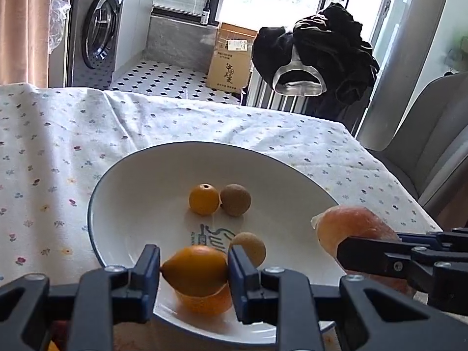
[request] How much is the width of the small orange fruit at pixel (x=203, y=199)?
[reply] 0.027 m
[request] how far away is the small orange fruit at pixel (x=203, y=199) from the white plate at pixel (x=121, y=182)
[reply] 0.068 m
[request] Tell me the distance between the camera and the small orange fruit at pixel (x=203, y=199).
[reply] 0.300 m
